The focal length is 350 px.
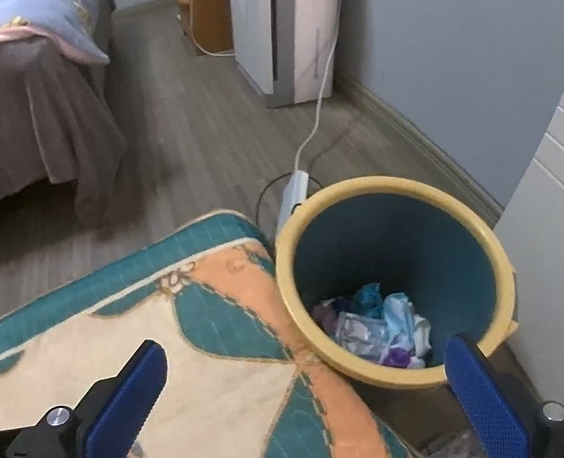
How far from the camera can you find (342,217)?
1.384ft

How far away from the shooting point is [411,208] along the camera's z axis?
423 millimetres

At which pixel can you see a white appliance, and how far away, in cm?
[291, 13], 83.7 cm

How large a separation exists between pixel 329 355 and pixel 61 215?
81.2cm

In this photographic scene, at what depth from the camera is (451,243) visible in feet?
1.342

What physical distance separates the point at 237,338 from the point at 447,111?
699 mm

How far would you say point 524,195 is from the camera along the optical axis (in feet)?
1.361

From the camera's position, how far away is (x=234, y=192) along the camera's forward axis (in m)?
0.804

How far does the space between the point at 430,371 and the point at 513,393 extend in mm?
219

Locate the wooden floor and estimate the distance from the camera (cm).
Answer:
(195, 125), 101.0 cm

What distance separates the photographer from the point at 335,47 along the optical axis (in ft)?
3.412

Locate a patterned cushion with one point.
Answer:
[195, 408]

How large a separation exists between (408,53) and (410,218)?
56.5 centimetres

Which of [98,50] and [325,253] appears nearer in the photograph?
[325,253]

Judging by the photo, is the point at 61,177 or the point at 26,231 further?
the point at 26,231

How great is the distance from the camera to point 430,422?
44.9cm

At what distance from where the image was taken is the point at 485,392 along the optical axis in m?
0.073

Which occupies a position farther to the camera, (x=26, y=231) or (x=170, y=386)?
(x=26, y=231)

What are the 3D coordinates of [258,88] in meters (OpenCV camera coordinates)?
(-0.085, -0.474, 1.103)

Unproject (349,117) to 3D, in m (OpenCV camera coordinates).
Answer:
(0.204, -0.346, 1.018)
